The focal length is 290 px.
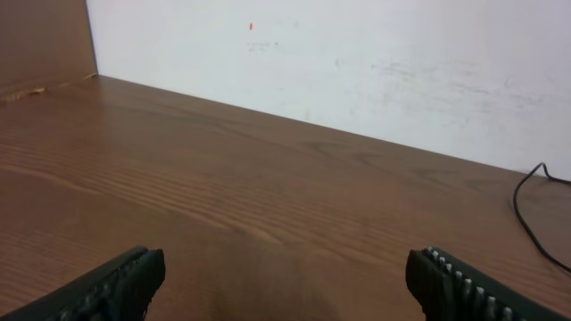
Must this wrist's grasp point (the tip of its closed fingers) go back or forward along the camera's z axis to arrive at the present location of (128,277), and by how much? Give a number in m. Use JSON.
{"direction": "back", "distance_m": 0.017}

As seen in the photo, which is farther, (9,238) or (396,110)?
(396,110)

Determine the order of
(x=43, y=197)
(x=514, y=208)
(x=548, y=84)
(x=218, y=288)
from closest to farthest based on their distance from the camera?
1. (x=218, y=288)
2. (x=43, y=197)
3. (x=514, y=208)
4. (x=548, y=84)

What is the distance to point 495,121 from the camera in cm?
55.4

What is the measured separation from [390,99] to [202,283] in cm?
47.6

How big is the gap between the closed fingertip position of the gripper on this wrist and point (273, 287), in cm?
20.4

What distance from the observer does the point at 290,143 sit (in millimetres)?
535

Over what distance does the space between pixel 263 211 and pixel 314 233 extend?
0.069 metres

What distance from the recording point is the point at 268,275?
289 millimetres

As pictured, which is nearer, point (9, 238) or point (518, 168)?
point (9, 238)

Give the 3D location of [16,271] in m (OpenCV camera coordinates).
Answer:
(-0.236, 0.096, 0.250)

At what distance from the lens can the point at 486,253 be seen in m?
0.368

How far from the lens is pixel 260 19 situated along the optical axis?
544mm

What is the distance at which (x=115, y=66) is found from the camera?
645 mm

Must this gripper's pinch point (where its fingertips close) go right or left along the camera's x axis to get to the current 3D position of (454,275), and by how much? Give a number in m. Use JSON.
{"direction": "right", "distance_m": 0.045}

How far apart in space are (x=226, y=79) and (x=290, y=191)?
32.4 cm

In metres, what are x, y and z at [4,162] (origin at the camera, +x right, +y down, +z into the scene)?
(-0.359, 0.002, 0.364)

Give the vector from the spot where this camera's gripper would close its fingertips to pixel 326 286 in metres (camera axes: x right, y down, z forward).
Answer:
(0.039, 0.092, 0.194)

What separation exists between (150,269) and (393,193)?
0.415 meters

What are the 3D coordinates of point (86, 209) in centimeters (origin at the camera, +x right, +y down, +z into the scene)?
(-22.6, 5.4, 32.3)

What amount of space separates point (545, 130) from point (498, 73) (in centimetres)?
15.4

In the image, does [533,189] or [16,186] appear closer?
[16,186]

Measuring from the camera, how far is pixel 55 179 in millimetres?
353

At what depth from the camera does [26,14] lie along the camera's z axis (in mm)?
497

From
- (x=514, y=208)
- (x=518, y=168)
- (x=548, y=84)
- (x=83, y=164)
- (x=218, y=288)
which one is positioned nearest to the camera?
(x=218, y=288)

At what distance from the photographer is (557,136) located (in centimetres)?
54.7

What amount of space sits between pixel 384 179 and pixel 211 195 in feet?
0.915
